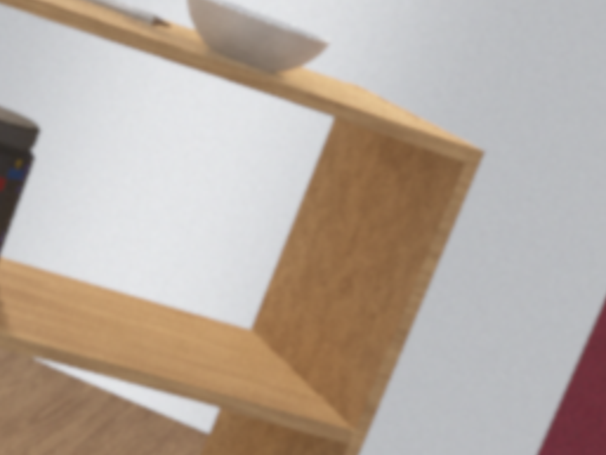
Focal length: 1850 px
The distance between the lens and pixel (x=437, y=232) is 113.6cm.
From pixel (x=24, y=345) to pixel (x=437, y=232) it is 26.0cm.
Relative to the camera, pixel (x=24, y=345) sits at a depth of 106.1cm.
In the real scene, pixel (x=57, y=319) and pixel (x=222, y=55) are separated by 19.1cm, point to point.
In camera coordinates, pixel (x=222, y=55) has a depth of 110.8cm.
Judging by eye, pixel (x=57, y=319) is 113.6cm from the camera.
